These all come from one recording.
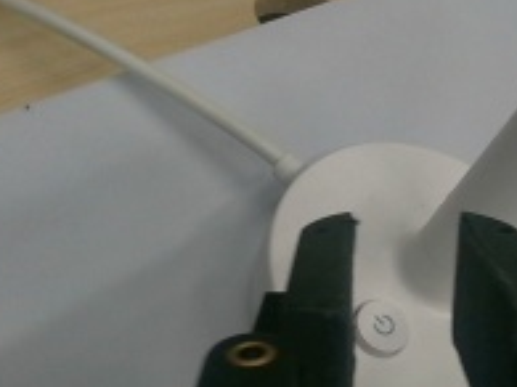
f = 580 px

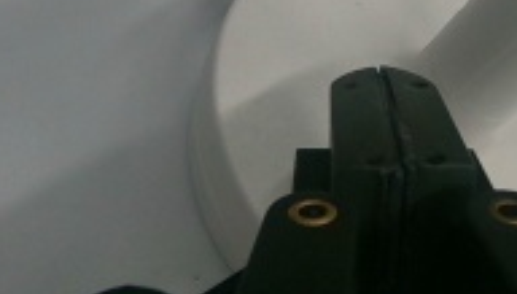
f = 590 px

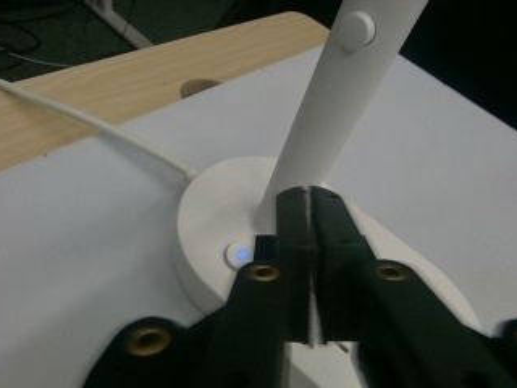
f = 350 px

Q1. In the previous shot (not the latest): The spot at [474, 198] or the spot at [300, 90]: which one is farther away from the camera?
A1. spot at [300, 90]

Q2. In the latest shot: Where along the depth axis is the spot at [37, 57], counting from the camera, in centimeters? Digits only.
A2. 125.8

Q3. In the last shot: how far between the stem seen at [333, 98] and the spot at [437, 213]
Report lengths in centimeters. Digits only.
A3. 19.7

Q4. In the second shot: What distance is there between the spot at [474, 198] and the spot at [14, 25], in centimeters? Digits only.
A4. 11.5

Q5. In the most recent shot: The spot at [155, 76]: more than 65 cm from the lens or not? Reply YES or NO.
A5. NO

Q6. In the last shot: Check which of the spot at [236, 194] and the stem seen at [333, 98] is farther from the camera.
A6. spot at [236, 194]

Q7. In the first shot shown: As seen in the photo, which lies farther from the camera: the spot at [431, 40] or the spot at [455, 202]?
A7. spot at [431, 40]

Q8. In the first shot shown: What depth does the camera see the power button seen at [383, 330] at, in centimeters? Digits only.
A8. 14.9

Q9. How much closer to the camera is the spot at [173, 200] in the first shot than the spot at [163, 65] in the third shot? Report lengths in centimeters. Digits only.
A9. 13.4

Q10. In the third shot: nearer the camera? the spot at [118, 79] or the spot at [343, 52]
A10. spot at [343, 52]

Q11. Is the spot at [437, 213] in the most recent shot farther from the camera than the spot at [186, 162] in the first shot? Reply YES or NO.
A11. YES

